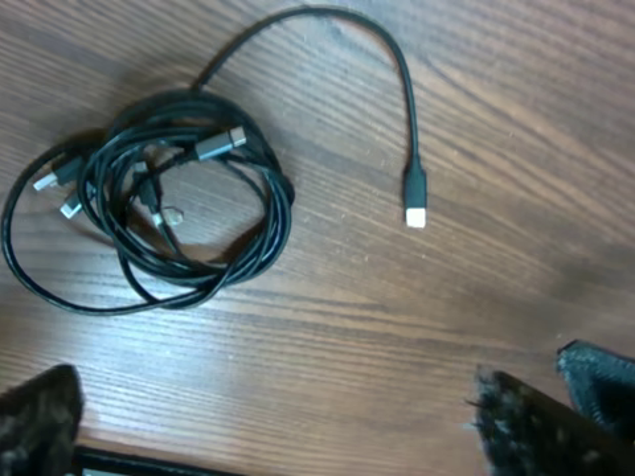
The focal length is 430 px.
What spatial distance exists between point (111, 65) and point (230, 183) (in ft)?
0.303

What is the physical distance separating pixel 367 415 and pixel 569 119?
0.275 m

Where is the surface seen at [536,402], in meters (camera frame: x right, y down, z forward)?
(0.039, 0.029, 0.079)

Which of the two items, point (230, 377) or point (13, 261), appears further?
point (230, 377)

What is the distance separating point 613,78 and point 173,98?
27.3 cm

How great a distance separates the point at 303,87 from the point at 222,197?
8.3 cm

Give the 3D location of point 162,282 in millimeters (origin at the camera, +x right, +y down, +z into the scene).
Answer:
(-106, 30, 285)

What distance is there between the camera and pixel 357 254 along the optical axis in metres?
0.305

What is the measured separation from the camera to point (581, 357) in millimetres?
264

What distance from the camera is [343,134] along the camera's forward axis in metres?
0.266

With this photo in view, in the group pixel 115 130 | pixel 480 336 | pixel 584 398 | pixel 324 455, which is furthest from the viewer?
pixel 324 455

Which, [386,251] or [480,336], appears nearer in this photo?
[386,251]

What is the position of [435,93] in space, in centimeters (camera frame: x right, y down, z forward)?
(7.1, -8.8, 26.7)

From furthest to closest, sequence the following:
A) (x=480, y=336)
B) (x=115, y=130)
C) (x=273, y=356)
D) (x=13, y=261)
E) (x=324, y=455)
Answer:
(x=324, y=455) > (x=480, y=336) > (x=273, y=356) > (x=13, y=261) > (x=115, y=130)

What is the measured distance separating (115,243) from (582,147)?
311 millimetres

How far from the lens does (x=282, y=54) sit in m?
0.240

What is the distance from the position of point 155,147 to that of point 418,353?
255 millimetres

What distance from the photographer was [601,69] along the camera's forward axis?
281mm

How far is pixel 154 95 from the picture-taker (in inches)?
9.27

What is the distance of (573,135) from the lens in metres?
0.297

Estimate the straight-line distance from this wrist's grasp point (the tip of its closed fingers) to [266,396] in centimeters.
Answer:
27.0

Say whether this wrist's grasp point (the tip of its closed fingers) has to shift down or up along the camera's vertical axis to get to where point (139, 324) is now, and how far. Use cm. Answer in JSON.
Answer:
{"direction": "down", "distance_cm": 2.8}

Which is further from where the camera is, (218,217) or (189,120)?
(218,217)

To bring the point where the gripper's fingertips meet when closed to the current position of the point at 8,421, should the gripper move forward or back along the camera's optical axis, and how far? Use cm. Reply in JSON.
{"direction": "back", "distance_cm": 2.8}

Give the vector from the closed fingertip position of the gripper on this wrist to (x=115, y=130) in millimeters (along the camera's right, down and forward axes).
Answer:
(-103, -94, 135)

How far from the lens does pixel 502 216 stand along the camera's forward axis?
0.314 metres

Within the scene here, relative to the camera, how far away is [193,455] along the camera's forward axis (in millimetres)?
360
